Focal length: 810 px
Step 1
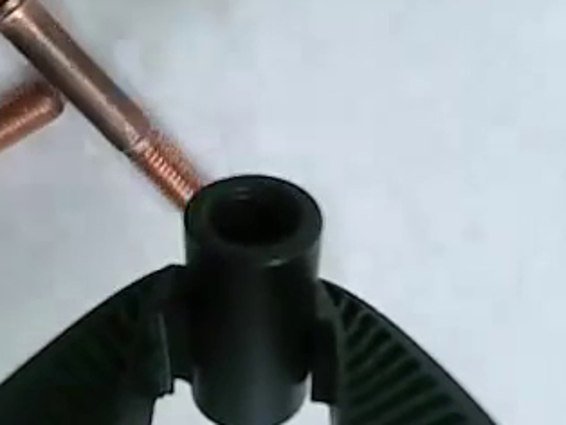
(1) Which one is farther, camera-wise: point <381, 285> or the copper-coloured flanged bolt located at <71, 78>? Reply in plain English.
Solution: Of point <381, 285> and the copper-coloured flanged bolt located at <71, 78>, the one sitting further away is point <381, 285>.
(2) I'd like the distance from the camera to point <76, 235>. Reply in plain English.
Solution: Along the camera's viewing axis, point <76, 235> is 192mm out.
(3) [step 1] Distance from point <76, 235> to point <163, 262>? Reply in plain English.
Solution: Straight-line distance, point <163, 262> to point <76, 235>: 21mm.
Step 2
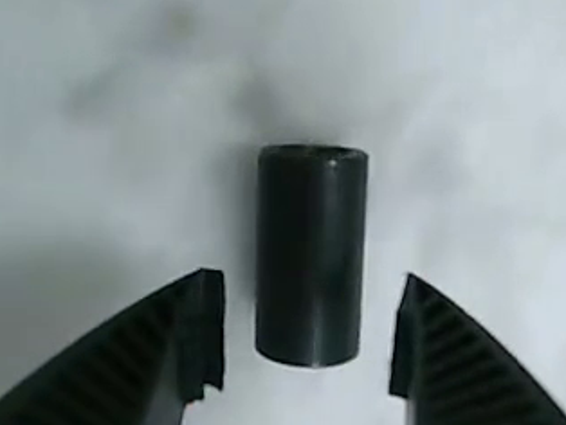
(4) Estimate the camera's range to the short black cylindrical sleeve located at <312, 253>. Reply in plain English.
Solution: The photo places the short black cylindrical sleeve located at <312, 253> at a depth of 126mm.
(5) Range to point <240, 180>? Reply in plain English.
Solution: The camera sees point <240, 180> at a depth of 141mm.
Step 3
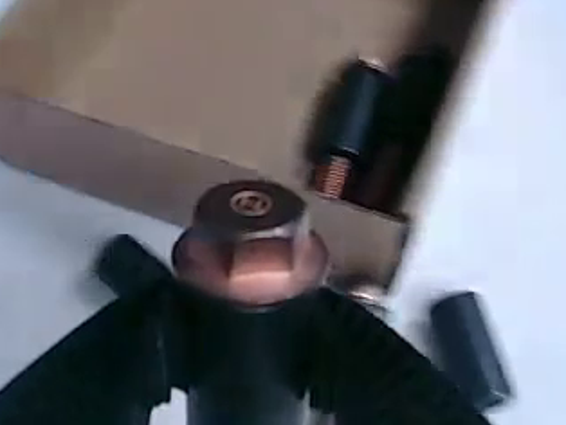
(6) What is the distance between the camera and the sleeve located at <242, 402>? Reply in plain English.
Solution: The estimated depth of the sleeve located at <242, 402> from the camera is 130mm.
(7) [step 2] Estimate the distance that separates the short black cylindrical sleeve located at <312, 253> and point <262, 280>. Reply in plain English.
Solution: Point <262, 280> lies at a distance from the short black cylindrical sleeve located at <312, 253> of about 11mm.
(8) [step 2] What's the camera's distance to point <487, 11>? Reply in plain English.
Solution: From the lens, point <487, 11> is about 133mm away.
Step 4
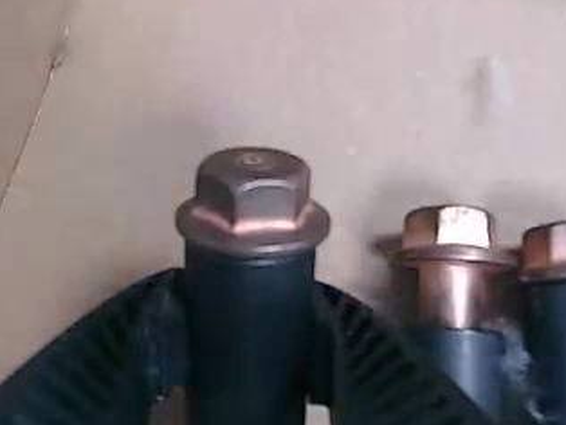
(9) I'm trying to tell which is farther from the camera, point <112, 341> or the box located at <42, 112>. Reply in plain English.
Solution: Of point <112, 341> and the box located at <42, 112>, the one with the larger depth is the box located at <42, 112>.
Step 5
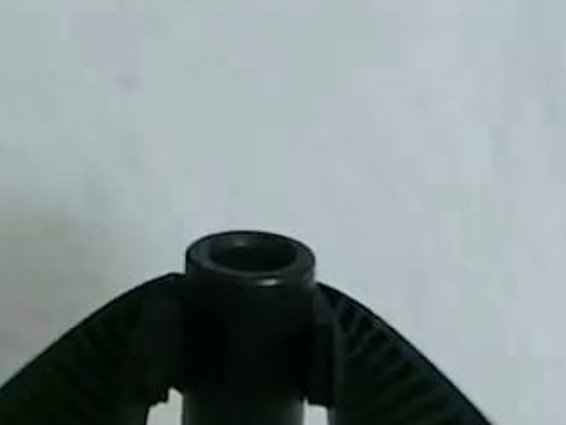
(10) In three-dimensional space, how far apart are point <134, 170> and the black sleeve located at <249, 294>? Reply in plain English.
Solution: The segment joining point <134, 170> and the black sleeve located at <249, 294> has a length of 100mm.
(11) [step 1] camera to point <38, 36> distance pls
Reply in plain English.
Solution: In camera coordinates, point <38, 36> has a depth of 156mm.
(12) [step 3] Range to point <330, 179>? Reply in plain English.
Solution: Relative to the camera, point <330, 179> sits at a depth of 281mm.
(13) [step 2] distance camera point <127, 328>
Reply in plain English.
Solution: In camera coordinates, point <127, 328> has a depth of 118mm.
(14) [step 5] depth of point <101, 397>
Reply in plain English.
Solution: The distance between the lens and point <101, 397> is 103mm.
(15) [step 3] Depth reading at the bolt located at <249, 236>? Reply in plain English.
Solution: The distance from the camera to the bolt located at <249, 236> is 118mm.
